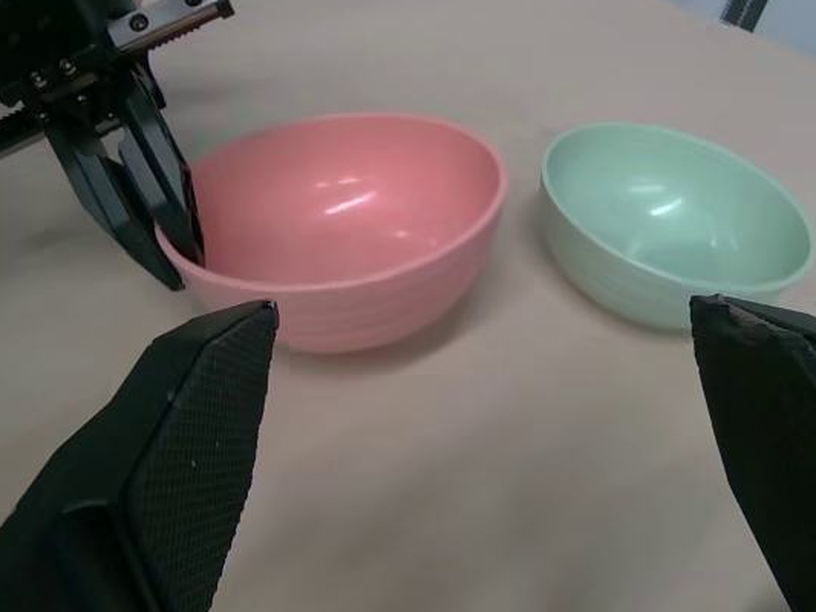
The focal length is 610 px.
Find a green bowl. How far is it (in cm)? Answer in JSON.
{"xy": [659, 218], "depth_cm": 31.9}
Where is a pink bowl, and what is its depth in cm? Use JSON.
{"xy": [355, 221], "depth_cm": 29.4}
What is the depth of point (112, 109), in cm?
21.8
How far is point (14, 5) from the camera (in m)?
0.18
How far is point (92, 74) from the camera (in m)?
0.20
